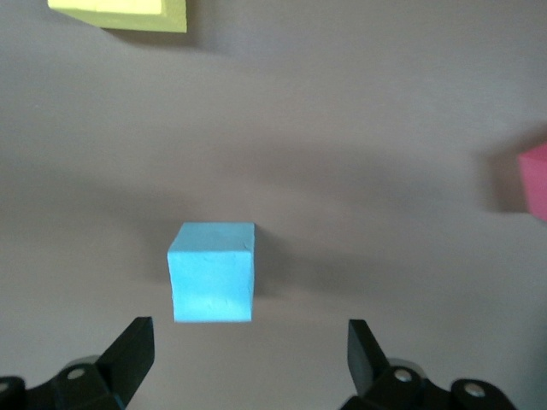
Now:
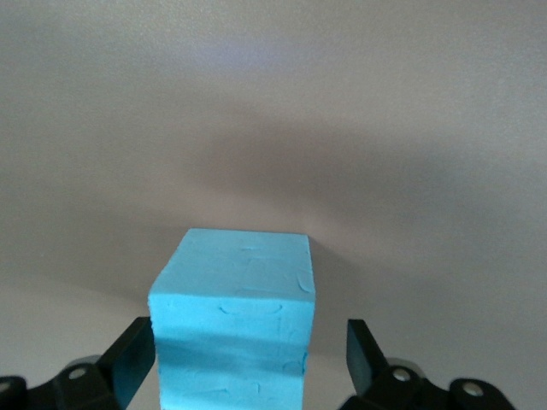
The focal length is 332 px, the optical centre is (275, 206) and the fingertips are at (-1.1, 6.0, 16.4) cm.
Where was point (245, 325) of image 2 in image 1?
[217, 267]
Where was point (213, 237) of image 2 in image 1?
[198, 226]
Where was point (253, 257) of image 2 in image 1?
[221, 235]
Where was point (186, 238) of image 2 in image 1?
[183, 227]
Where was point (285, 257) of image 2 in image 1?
[239, 234]
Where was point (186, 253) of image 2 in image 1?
[184, 234]
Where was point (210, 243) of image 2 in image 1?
[197, 229]
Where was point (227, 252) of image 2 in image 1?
[207, 233]
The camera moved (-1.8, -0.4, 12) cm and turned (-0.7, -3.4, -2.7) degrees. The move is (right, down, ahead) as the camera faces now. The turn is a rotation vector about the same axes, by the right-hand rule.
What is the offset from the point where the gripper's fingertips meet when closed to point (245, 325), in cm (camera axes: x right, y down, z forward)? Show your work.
Match in image 1: (217, 267)
Lens distortion: small
Corrected for the turn = (217, 267) rotated by (0.7, 3.4, 2.7) degrees = (235, 260)
Parallax in y = 260 - 325 = -65 px
Pixels from centre = 260 - 206 = 54 px
Depth = (focal length × move down - pixels from centre × move ahead) / parallax = (332 × (-0.4) - 54 × 12) / (-65) = (-132.8 - 648) / (-65) = -780.8 / (-65) = 12.0 cm
Right of the camera = (x - centre x) × depth / focal length = (245 - 275) × 12.0 / 332 = -1.1 cm
Down from the camera = (y - centre y) × depth / focal length = (325 - 206) × 12.0 / 332 = 4.3 cm
Offset = (right, down, depth) - fingertips = (-1.1, 4.3, 12.0) - (-1.1, 6.0, 16.4) = (0.0, -1.7, -4.4) cm
Would the fingertips close on that exact spot? no
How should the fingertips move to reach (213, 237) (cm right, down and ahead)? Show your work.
Match in image 1: (198, 226)
Lens distortion: small
Corrected for the turn = (198, 226) rotated by (0.7, 3.4, 2.7) degrees = (218, 219)
Parallax in y = 219 - 237 = -18 px
Pixels from centre = 219 - 206 = 13 px
Depth = (focal length × move down - pixels from centre × move ahead) / parallax = (332 × (-0.4) - 13 × 12) / (-18) = (-132.8 - 156) / (-18) = -288.8 / (-18) = 16.0 cm
Right of the camera = (x - centre x) × depth / focal length = (213 - 275) × 16.0 / 332 = -3.0 cm
Down from the camera = (y - centre y) × depth / focal length = (237 - 206) × 16.0 / 332 = 1.5 cm
Offset = (right, down, depth) - fingertips = (-3.0, 1.5, 16.0) - (-1.1, 6.0, 16.4) = (-1.9, -4.5, -0.4) cm
Would the fingertips close on that exact spot? no
